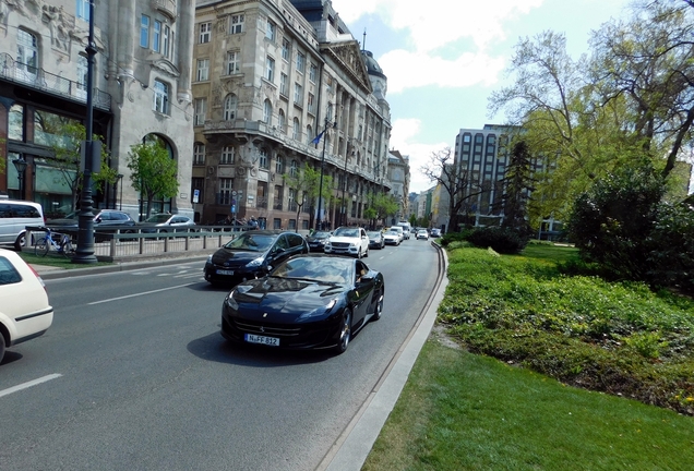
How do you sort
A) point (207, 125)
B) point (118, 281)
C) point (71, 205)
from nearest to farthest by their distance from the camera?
point (118, 281), point (71, 205), point (207, 125)

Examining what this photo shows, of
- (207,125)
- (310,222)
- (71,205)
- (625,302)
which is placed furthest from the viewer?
(310,222)

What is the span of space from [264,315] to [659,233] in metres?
11.0

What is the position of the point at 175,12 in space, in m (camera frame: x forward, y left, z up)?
(32.62, 13.63, 17.70)

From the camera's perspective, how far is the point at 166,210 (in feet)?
113

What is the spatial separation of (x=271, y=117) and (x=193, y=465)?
44.7m

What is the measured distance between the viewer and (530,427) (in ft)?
12.1

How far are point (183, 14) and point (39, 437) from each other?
38.3 m

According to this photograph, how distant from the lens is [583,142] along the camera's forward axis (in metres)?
25.7

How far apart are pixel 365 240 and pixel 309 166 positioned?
99.1 ft

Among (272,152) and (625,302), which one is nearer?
(625,302)

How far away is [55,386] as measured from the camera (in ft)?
14.4

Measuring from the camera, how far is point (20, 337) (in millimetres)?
4844

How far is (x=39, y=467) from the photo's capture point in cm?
299

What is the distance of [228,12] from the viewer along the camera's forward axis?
139 ft

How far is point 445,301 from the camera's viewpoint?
9.40m

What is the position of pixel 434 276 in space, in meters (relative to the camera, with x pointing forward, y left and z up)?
(16.83, -3.59, -1.67)

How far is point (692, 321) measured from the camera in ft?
23.5

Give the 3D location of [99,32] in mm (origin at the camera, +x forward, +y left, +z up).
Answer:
(28188, 16938, 13947)

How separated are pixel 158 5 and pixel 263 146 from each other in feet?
52.6

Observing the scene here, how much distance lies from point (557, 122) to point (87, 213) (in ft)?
88.5

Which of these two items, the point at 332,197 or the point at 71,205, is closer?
the point at 71,205

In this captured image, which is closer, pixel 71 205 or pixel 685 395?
pixel 685 395
